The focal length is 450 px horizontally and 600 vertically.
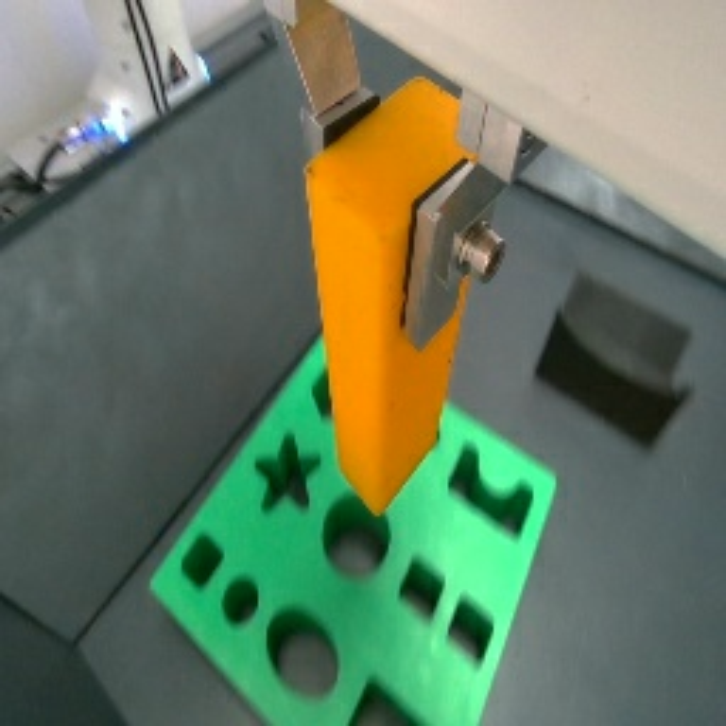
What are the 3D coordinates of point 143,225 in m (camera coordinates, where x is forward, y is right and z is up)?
(0.389, -0.186, 0.093)

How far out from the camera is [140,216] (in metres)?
0.39

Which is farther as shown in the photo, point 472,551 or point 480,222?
point 472,551

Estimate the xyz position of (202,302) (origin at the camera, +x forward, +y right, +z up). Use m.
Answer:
(0.420, -0.144, 0.045)

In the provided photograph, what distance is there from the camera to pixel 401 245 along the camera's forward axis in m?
0.12

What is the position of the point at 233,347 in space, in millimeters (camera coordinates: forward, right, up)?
(437, -119, 14)

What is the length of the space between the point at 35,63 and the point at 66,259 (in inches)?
22.64

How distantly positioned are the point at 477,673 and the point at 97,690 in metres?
0.28

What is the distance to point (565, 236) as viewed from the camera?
0.57m

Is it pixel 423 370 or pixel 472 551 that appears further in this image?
pixel 472 551

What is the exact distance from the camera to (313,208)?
130 millimetres

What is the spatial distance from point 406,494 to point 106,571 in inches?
9.94

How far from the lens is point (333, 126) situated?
4.98 inches

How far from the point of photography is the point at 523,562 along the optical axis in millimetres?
328

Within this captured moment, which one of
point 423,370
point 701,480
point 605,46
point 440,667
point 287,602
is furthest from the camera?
point 701,480

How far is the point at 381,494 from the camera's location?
0.22 metres

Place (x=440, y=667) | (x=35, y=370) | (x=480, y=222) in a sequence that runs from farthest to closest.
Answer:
(x=35, y=370) > (x=440, y=667) > (x=480, y=222)

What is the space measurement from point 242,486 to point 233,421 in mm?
85

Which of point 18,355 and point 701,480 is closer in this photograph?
point 18,355

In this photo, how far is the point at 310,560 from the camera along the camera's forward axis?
33.2cm

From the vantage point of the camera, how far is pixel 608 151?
0.216 ft

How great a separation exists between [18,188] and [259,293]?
0.48 metres

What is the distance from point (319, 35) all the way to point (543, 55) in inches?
2.76
